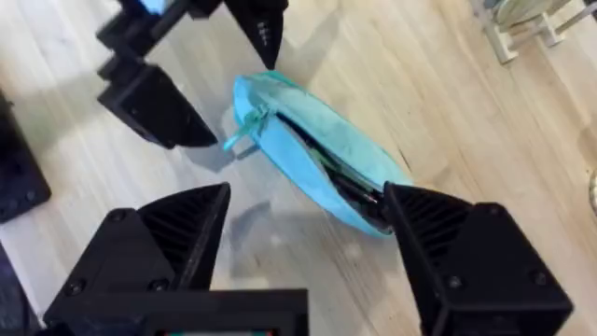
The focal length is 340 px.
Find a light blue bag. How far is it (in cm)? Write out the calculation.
Position in the image: (315, 146)
Edges: (296, 184), (339, 114)
Apparent size = √((339 - 296)² + (184 - 114)²) = 82 px
Real size ≈ 8.2 cm
Distance = focal length · real size / apparent size = 340 · 8.2 / 82 = 34.0 cm
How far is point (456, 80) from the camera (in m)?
0.427
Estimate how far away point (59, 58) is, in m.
0.406
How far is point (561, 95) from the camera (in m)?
0.431
